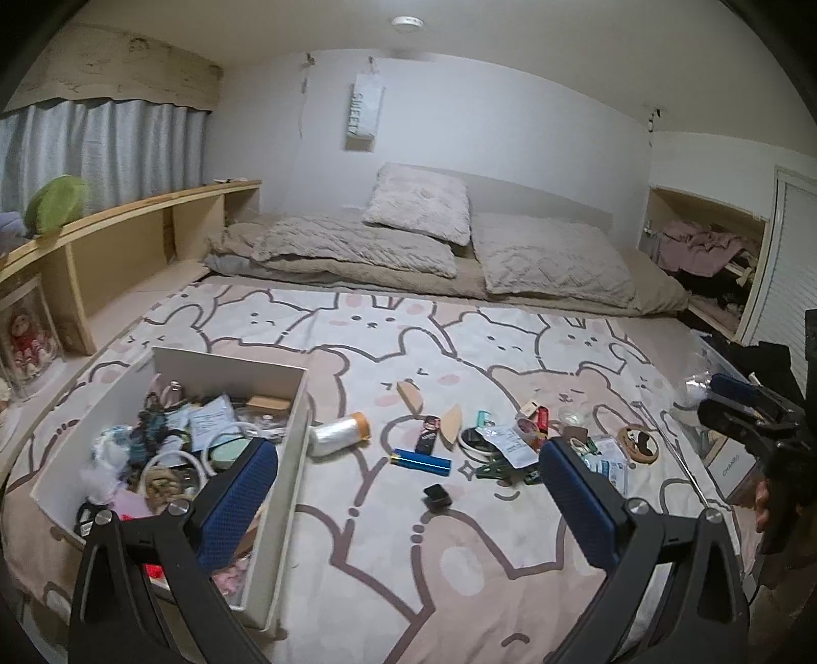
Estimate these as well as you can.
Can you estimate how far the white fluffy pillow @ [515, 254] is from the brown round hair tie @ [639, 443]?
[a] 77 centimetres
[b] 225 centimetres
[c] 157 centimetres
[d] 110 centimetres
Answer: [a] 77 centimetres
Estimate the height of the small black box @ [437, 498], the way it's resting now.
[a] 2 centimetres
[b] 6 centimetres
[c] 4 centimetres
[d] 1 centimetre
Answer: [a] 2 centimetres
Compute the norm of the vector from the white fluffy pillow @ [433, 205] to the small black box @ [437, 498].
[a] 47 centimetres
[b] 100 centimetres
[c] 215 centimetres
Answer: [b] 100 centimetres
